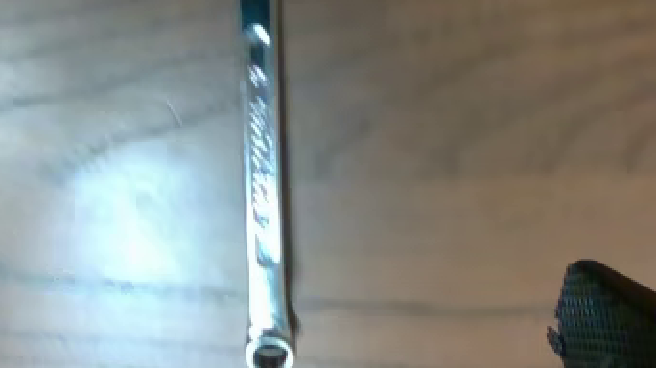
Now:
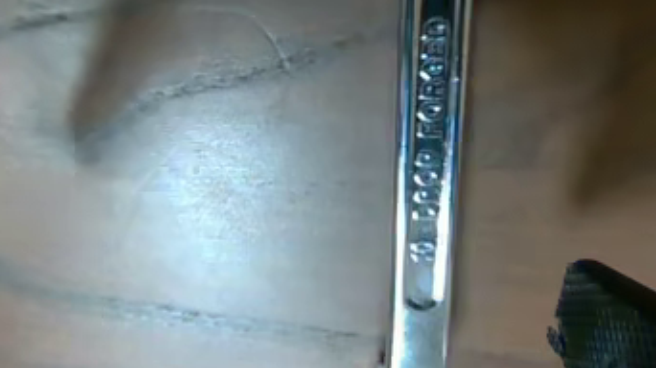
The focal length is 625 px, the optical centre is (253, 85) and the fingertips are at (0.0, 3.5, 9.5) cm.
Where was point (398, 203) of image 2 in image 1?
[246, 200]
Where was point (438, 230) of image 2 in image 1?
[269, 214]
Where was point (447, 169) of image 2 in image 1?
[273, 179]
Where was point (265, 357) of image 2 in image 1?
[177, 312]
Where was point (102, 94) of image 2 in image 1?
[67, 143]
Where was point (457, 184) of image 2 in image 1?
[281, 187]
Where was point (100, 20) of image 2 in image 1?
[65, 99]
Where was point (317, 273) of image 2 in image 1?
[208, 251]
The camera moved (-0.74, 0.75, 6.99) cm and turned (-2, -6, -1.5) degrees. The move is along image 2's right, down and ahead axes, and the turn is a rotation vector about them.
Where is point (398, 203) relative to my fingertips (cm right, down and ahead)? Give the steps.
Match in image 1: (246, 200)
Lens distortion: small
Corrected for the turn = (246, 200) rotated by (2, 6, 1.5) degrees = (309, 179)
Shift in x = 309 - 398 = -89 px
Pixels from centre = 309 - 253 = 56 px
Depth = (focal length * move right - pixels from centre * move ahead) / shift = (625 * (-0.74) - 56 * 6.99) / (-89) = (-462.5 - 391.44) / (-89) = -853.94 / (-89) = 9.6 cm
Right of the camera = (x - centre x) * depth / focal length = (398 - 253) * 9.6 / 625 = 2.2 cm
Down from the camera = (y - centre y) * depth / focal length = (203 - 85) * 9.6 / 625 = 1.8 cm
From the fingertips = (right, down, depth) - fingertips = (2.2, 1.8, 9.6) - (0.0, 3.5, 9.5) = (2.2, -1.7, 0.1) cm
Would closing now pinch that exact spot? maybe
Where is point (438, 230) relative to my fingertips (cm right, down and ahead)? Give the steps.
Match in image 1: (269, 214)
Lens distortion: small
Corrected for the turn = (269, 214) rotated by (2, 6, 1.5) degrees = (331, 194)
Shift in x = 331 - 438 = -107 px
Pixels from centre = 331 - 253 = 78 px
Depth = (focal length * move right - pixels from centre * move ahead) / shift = (625 * (-0.74) - 78 * 6.99) / (-107) = (-462.5 - 545.22) / (-107) = -1007.72 / (-107) = 9.4 cm
Right of the camera = (x - centre x) * depth / focal length = (438 - 253) * 9.4 / 625 = 2.8 cm
Down from the camera = (y - centre y) * depth / focal length = (230 - 85) * 9.4 / 625 = 2.2 cm
From the fingertips = (right, down, depth) - fingertips = (2.8, 2.2, 9.4) - (0.0, 3.5, 9.5) = (2.8, -1.3, -0.1) cm
Would closing now pinch that exact spot? maybe
